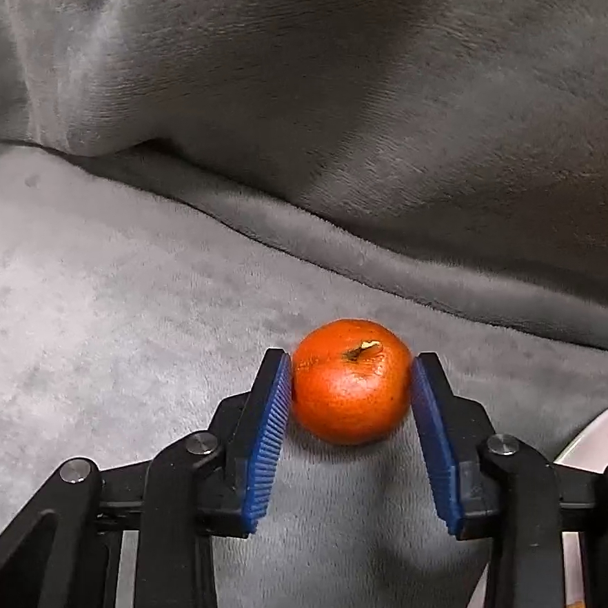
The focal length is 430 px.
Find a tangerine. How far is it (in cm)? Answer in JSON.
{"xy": [352, 367], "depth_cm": 11.5}
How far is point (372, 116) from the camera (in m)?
0.134
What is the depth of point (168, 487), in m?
0.061
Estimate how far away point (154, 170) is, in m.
0.195
